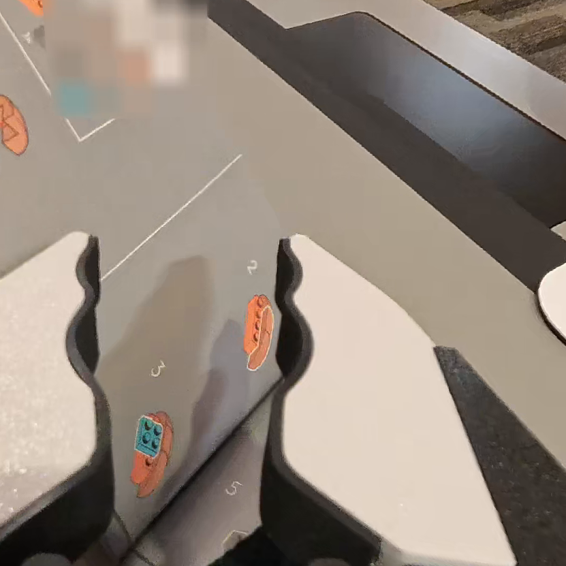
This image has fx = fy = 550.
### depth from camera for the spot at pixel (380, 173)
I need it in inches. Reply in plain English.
From where the picture was taken, the spot at pixel (380, 173) is about 13.9 inches away.

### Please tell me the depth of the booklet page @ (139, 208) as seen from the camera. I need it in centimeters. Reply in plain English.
In camera coordinates, the booklet page @ (139, 208) has a depth of 16.0 centimeters.

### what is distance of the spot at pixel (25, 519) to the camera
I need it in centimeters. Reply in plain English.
From where the picture was taken, the spot at pixel (25, 519) is about 6.1 centimeters away.

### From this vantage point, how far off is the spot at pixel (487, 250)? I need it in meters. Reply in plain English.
The camera is separated from the spot at pixel (487, 250) by 0.323 meters.

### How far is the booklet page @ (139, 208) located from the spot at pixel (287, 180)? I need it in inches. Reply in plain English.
The vector from the booklet page @ (139, 208) to the spot at pixel (287, 180) has a length of 7.2 inches.

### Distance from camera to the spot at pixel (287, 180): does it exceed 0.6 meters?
no

